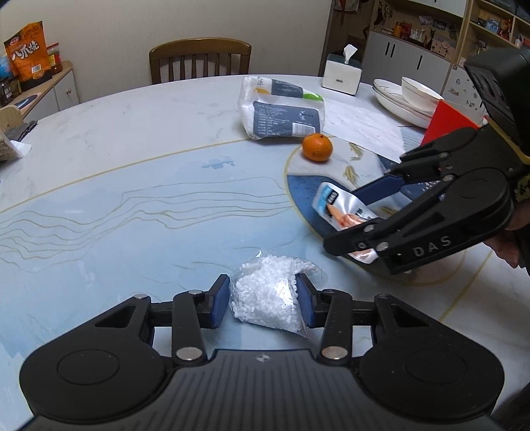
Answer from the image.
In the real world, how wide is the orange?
The orange: about 38 millimeters.
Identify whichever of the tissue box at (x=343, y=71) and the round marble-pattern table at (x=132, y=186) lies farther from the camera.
The tissue box.
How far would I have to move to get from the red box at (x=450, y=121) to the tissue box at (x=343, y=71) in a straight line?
Estimated: 297 millimeters.
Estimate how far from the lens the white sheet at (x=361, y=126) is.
The depth is 382 millimeters.
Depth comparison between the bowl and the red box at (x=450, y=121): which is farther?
The bowl is deeper.
